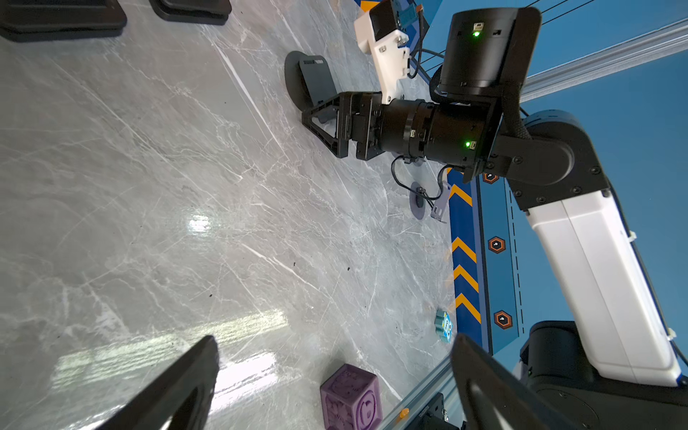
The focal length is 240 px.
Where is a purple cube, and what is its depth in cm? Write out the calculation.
Position in the image: (352, 398)
Endpoints: (321, 401), (379, 394)
Span in the image = √((379 − 321)² + (401 − 394)²) = 58 px
True span ≈ 7.4 cm
Distance = focal length × true span ÷ span in the image = 240 × 7.4 ÷ 58 = 30.6 cm
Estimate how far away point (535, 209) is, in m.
0.22
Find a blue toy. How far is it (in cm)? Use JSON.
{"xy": [443, 326], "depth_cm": 57.4}
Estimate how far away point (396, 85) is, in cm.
26.6
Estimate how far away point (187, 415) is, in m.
0.08
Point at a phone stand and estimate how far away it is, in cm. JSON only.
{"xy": [312, 74], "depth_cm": 31.8}
